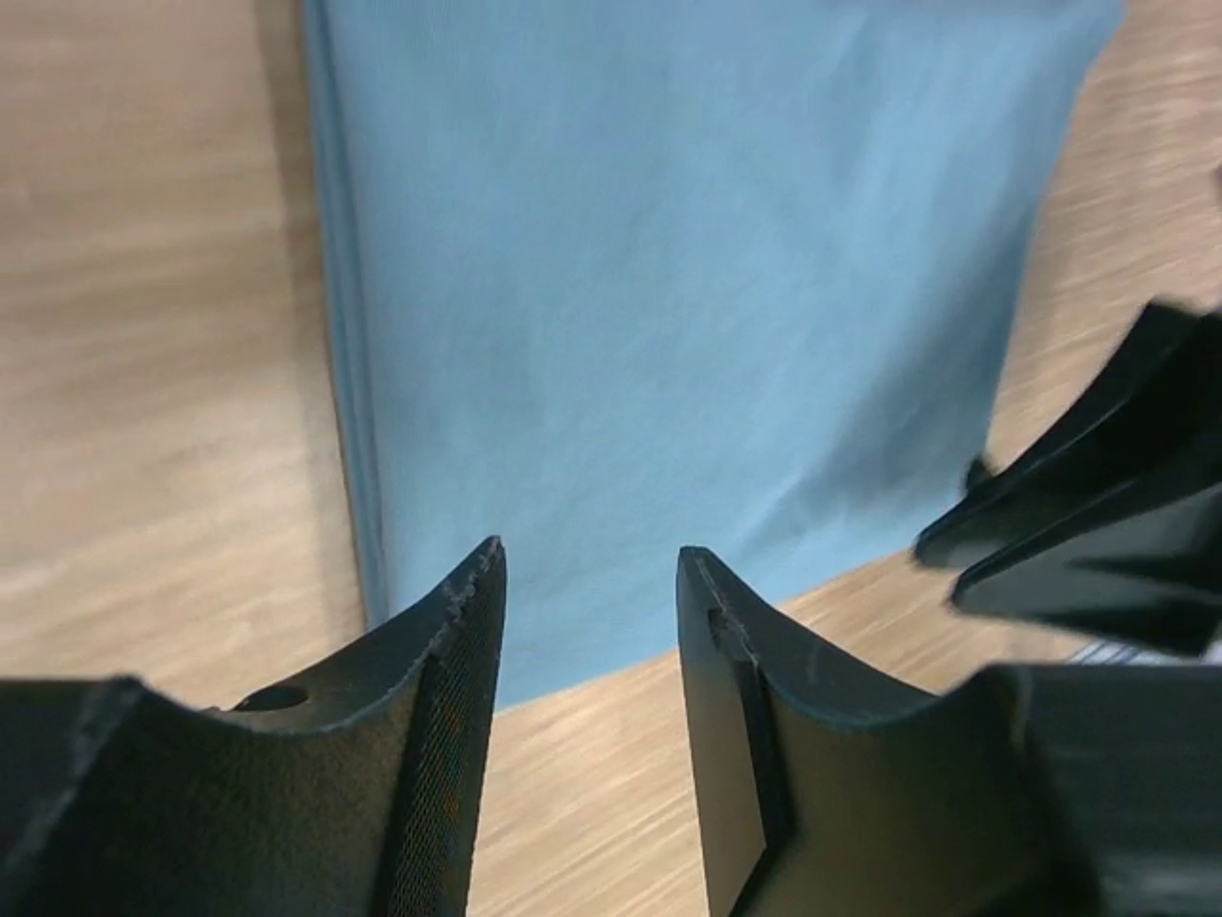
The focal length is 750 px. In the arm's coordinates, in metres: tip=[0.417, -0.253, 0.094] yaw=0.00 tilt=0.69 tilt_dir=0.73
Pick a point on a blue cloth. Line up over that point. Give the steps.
Blue cloth: at (676, 258)
Going straight down, the gripper lands at: (470, 444)
Offset right in the picture ≈ 0.062 m
Offset up in the picture ≈ 0.043 m
Picture right, in the arm's axes = (cos(yaw), sin(yaw)) = (cos(0.00), sin(0.00)) = (1.000, 0.000)
Picture up, in the arm's axes = (-sin(yaw), cos(yaw)) = (0.000, 1.000)
Move = offset right * picture right + offset up * picture up = 0.062 * (1.000, 0.000) + 0.043 * (0.000, 1.000) = (0.062, 0.043) m
New position = tip + move = (0.417, -0.253) + (0.062, 0.043) = (0.479, -0.210) m
Distance to move = sqrt(0.062^2 + 0.043^2) = 0.075 m
Lined up before the move (within 0.02 m)? 0.075 >= 0.02, so no
